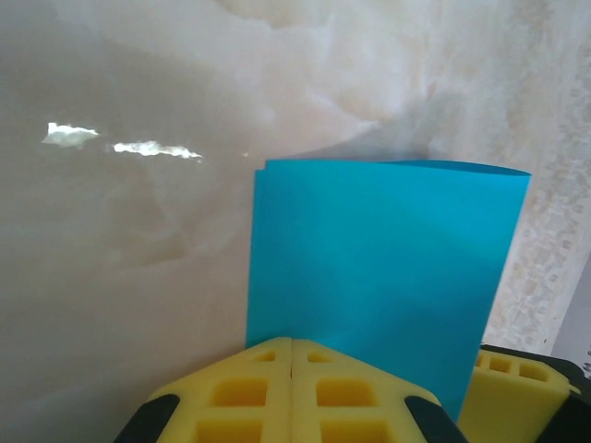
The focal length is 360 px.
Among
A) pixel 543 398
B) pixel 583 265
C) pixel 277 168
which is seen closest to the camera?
pixel 277 168

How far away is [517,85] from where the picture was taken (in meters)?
0.152

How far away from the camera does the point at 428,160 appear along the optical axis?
0.119 meters

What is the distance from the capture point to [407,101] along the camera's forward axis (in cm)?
10.2

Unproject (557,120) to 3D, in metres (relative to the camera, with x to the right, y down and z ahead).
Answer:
(0.155, -0.060, 0.208)

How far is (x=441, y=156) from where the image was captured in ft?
0.411

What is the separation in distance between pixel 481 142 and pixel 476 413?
10.4 cm

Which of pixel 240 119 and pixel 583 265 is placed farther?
pixel 583 265

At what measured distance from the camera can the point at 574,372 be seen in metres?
0.128

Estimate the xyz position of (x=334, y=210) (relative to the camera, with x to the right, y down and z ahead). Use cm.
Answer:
(1.0, -0.3, 8.2)

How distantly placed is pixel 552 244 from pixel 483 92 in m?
0.242

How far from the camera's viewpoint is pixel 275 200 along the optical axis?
7.7cm

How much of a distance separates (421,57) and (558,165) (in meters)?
0.201

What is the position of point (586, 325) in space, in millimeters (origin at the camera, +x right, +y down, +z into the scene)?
(456, 155, 552)

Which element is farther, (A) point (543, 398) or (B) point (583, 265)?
(B) point (583, 265)

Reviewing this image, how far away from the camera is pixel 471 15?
111mm

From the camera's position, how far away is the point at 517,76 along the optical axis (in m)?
0.149

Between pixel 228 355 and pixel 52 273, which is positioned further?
pixel 228 355

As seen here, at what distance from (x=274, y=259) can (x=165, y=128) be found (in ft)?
0.120

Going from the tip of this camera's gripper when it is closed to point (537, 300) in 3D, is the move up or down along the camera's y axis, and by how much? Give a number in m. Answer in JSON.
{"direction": "down", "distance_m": 0.037}

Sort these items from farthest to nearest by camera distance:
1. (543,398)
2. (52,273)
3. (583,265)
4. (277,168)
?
(583,265), (543,398), (277,168), (52,273)

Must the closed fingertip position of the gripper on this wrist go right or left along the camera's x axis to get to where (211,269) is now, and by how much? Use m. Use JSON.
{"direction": "left", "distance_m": 0.017}

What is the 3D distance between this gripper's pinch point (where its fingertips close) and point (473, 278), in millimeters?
53

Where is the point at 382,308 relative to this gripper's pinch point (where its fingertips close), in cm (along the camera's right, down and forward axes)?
(2.4, -1.2, 0.1)

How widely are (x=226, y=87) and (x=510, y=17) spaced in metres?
0.123

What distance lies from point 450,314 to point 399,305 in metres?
0.017

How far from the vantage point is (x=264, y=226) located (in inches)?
3.07
